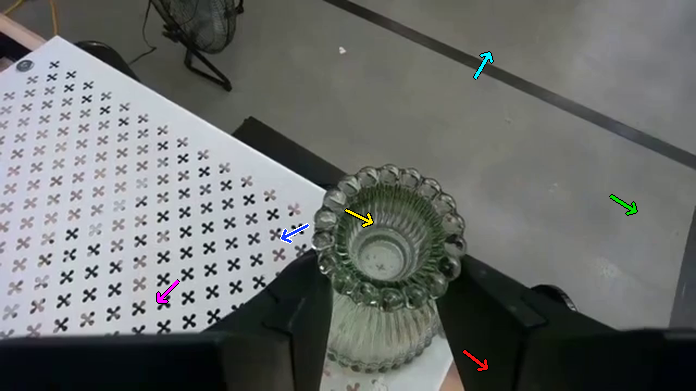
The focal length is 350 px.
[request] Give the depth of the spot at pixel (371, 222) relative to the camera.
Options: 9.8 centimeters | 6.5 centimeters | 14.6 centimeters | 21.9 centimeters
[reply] 9.8 centimeters
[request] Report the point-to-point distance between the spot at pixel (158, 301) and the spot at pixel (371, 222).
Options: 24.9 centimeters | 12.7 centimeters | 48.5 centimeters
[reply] 12.7 centimeters
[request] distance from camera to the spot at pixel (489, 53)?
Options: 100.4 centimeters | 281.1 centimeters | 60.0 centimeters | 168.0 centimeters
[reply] 168.0 centimeters
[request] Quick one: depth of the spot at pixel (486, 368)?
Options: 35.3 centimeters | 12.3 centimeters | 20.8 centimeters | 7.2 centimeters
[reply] 7.2 centimeters
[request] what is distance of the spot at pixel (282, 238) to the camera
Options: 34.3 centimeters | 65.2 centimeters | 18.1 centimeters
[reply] 18.1 centimeters
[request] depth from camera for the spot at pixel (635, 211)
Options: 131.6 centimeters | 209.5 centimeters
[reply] 131.6 centimeters
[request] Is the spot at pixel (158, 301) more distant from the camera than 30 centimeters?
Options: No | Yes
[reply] No
